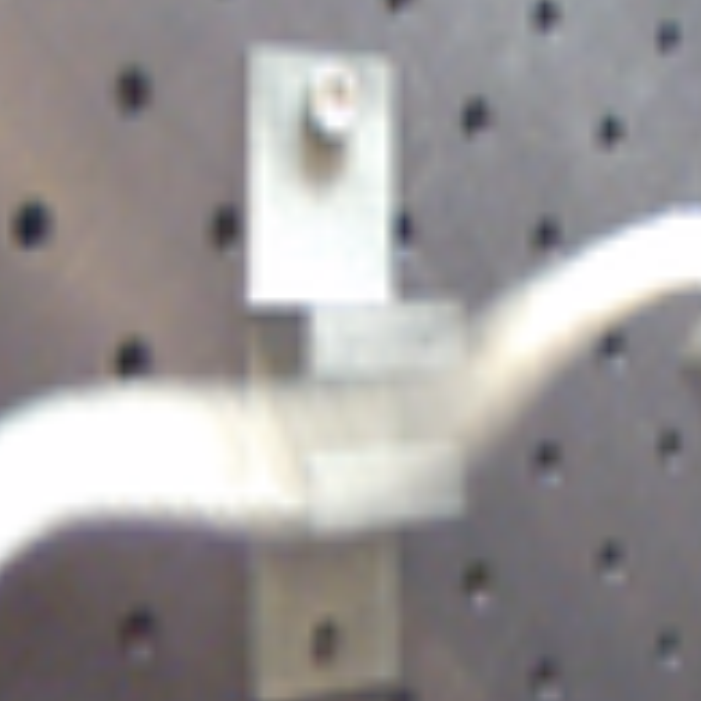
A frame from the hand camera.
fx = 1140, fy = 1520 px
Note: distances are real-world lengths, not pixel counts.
Between the spot at pixel (275, 663) and the spot at pixel (167, 523), the distance is 2.7 cm.
The estimated depth of the spot at pixel (501, 156) from the camera is 22.6 cm.
Between the spot at pixel (609, 91) and the spot at pixel (307, 512), the object deeper in the scene is the spot at pixel (609, 91).
Relative to the camera, the spot at pixel (630, 134) sits at a depth of 24.2 cm.
